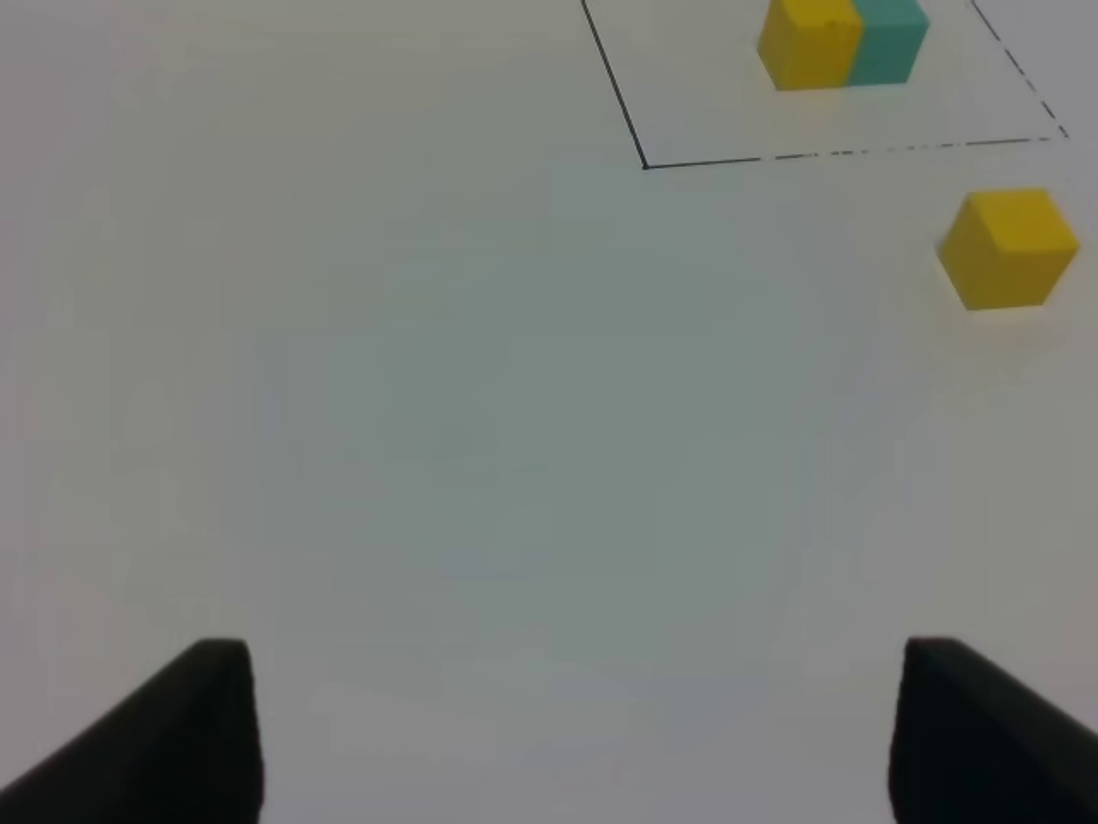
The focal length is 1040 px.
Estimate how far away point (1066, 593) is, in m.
0.386
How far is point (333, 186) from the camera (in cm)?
49.5
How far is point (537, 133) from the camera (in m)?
0.528
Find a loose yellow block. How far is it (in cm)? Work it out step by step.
Position in the image: (1007, 249)
Endpoints: (1003, 189), (1013, 307)
Apparent span = √((1013 − 1003)² + (307 − 189)²) = 118 px
True span ≈ 5.3 cm
Depth = focal length × true span / apparent span = 1040 × 5.3 / 118 = 46.7 cm
